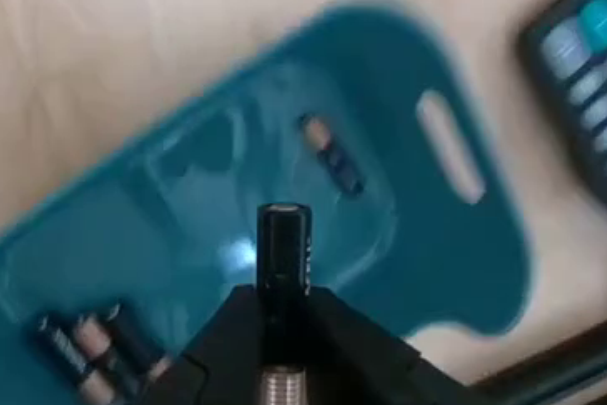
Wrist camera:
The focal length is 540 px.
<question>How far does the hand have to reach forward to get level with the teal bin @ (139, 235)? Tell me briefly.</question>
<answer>Something like 127 millimetres.</answer>
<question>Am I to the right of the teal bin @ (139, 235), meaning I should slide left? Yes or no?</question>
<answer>Yes.</answer>
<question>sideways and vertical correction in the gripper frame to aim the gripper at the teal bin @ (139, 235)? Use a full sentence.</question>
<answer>It's 53 millimetres left and 39 millimetres down in the gripper's frame.</answer>
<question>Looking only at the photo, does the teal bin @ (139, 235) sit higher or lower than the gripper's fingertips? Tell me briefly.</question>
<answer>The teal bin @ (139, 235) is higher in the photo.</answer>
